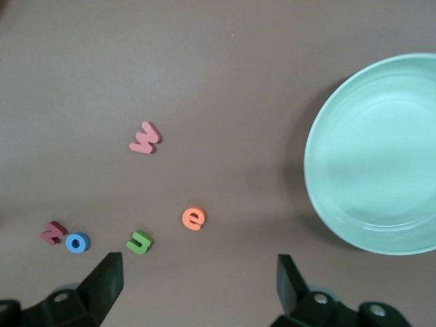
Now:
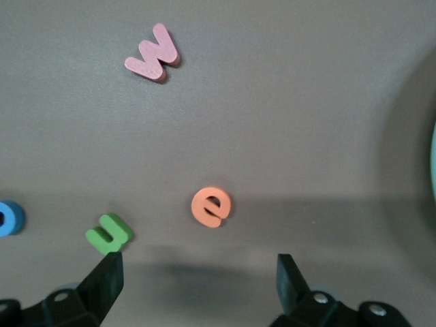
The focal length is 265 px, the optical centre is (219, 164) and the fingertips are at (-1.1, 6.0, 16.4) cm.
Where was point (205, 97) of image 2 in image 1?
[179, 158]
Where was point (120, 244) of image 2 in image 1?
[147, 247]
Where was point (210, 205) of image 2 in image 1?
[193, 218]
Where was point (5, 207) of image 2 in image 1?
[78, 236]
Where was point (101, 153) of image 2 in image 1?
[125, 197]
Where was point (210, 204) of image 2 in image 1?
[192, 217]
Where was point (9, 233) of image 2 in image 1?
[83, 250]
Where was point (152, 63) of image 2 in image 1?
[145, 145]
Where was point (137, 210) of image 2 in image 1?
[152, 226]
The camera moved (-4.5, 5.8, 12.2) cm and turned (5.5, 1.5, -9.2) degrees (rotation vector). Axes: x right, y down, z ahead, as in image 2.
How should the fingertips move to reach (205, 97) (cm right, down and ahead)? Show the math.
Match in image 1: (179, 158)
Lens distortion: small
Without the rotation = (179, 158) rotated by (-5.5, -1.5, 9.2) degrees = (171, 176)
Parallax in y = 176 - 97 = 79 px
Pixels from centre = 176 - 164 = 12 px
Depth = (focal length · move down - pixels from centre · move ahead) / parallax = (265 · 5.8 - 12 · 12.2) / 79 = (1537 - 146.4) / 79 = 1390.6 / 79 = 17.6 cm
Right of the camera = (x - centre x) · depth / focal length = (205 - 219) · 17.6 / 265 = -0.9 cm
Down from the camera = (y - centre y) · depth / focal length = (97 - 164) · 17.6 / 265 = -4.4 cm
From the fingertips = (right, down, depth) - fingertips = (-0.9, -4.4, 17.6) - (-1.1, 6.0, 16.4) = (0.2, -10.4, 1.2) cm
Between the fingers? no
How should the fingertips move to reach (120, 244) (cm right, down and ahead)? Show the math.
Match in image 1: (147, 247)
Lens distortion: small
Without the rotation = (147, 247) rotated by (-5.5, -1.5, 9.2) degrees = (122, 263)
Parallax in y = 263 - 244 = 19 px
Pixels from centre = 263 - 164 = 99 px
Depth = (focal length · move down - pixels from centre · move ahead) / parallax = (265 · 5.8 - 99 · 12.2) / 19 = (1537 - 1207.8) / 19 = 329.2 / 19 = 17.3 cm
Right of the camera = (x - centre x) · depth / focal length = (120 - 219) · 17.3 / 265 = -6.5 cm
Down from the camera = (y - centre y) · depth / focal length = (244 - 164) · 17.3 / 265 = 5.2 cm
From the fingertips = (right, down, depth) - fingertips = (-6.5, 5.2, 17.3) - (-1.1, 6.0, 16.4) = (-5.4, -0.8, 0.9) cm
Between the fingers? no
